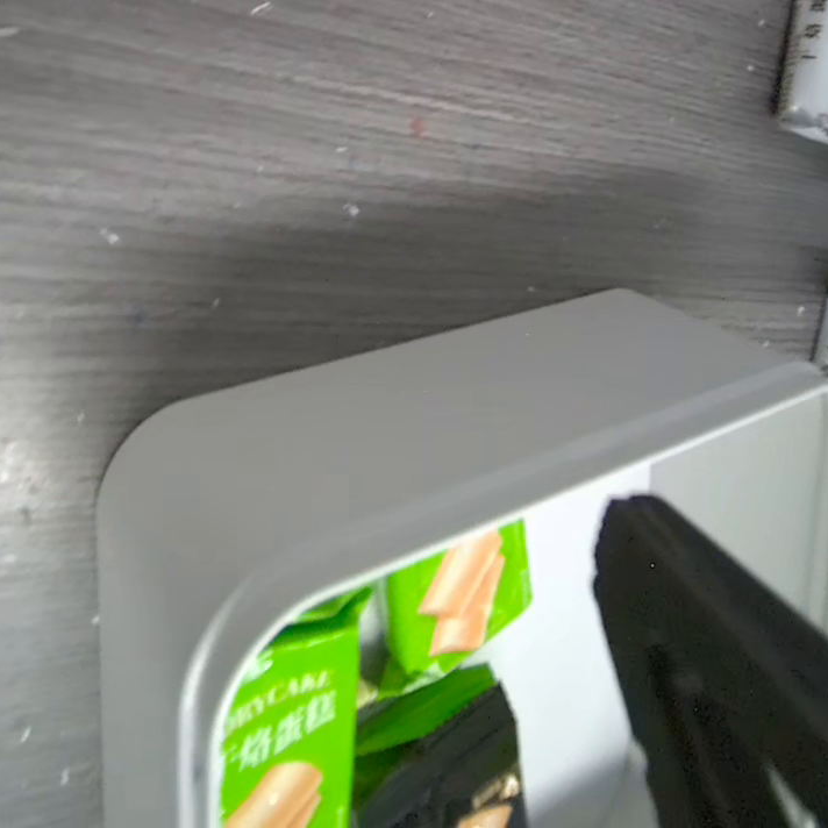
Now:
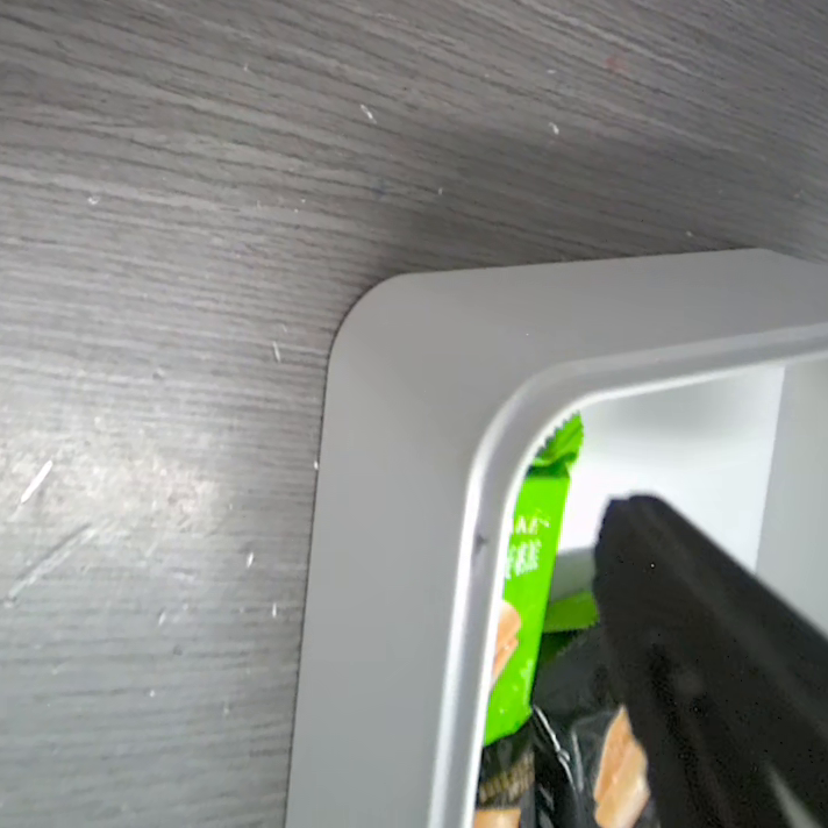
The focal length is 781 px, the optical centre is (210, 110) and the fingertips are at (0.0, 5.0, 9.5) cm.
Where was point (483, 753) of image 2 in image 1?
out of view
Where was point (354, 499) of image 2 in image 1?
[121, 674]
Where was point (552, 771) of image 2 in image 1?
out of view
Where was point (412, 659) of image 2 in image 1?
out of view
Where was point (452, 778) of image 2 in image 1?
out of view
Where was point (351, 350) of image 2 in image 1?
[117, 499]
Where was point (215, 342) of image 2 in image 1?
out of view
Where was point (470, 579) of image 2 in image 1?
[191, 808]
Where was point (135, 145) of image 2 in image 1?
out of view
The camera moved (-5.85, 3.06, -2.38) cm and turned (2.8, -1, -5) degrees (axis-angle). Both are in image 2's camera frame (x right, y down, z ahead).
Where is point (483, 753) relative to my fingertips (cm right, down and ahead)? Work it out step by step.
In image 1: out of view, so can't triangulate
Estimated depth ≈ 18.6 cm
Right of the camera ≈ 6.5 cm
Down from the camera ≈ 14.4 cm
Offset = (right, down, depth) − fingertips = (6.5, 14.4, 18.6) − (0.0, 5.0, 9.5) = (6.5, 9.4, 9.1) cm
Between the fingers? no
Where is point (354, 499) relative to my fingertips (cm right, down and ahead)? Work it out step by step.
In image 1: (121, 674)
Lens distortion: small
With the camera's turn undone = (121, 674) rotated by (-2.8, 1, 5) degrees = (80, 723)
Parallax in x = 80 − 354 = -274 px
Pixels from centre = 80 − 210 = -130 px
Depth = (focal length × move right − pixels from centre × move ahead) ÷ parallax = (781 × (-5.85) − (-130) × (-2.38)) ÷ (-274) = (-4568.85 − 309.4) ÷ (-274) = -4878.25 ÷ (-274) = 17.8 cm
Right of the camera ≈ 3.3 cm
Down from the camera ≈ 8.3 cm
Offset = (right, down, depth) − fingertips = (3.3, 8.3, 17.8) − (0.0, 5.0, 9.5) = (3.3, 3.3, 8.3) cm
Between the fingers? no
